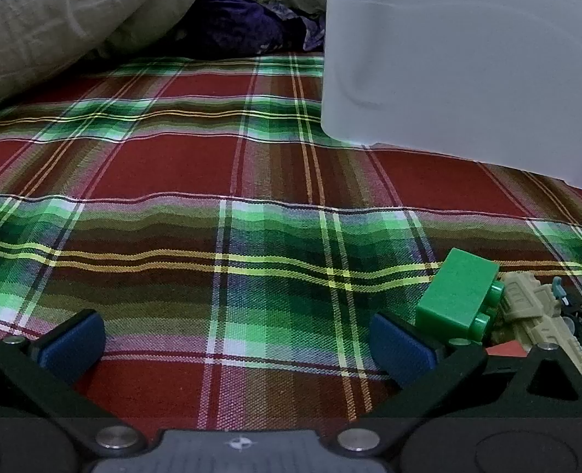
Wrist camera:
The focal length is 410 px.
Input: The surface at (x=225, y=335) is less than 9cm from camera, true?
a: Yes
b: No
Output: b
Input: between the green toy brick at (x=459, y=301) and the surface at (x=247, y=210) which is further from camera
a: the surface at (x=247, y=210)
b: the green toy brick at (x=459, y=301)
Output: a
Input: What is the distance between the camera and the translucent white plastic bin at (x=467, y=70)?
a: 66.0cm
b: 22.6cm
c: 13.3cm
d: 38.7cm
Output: b
